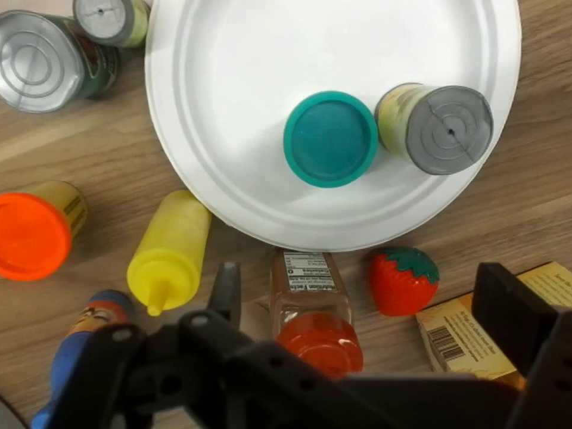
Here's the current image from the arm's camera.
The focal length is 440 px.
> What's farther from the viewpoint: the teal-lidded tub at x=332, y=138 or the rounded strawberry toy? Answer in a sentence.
It would be the rounded strawberry toy.
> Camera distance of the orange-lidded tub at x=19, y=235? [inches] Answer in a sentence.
The camera is 9.6 inches from the orange-lidded tub at x=19, y=235.
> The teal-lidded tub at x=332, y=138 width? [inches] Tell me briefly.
2.0 inches
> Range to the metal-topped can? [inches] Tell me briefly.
About 8.7 inches from the camera.
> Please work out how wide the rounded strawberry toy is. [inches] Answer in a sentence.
It's about 1.8 inches across.
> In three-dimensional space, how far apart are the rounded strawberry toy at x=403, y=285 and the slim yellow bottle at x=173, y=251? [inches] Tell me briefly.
About 6.0 inches apart.
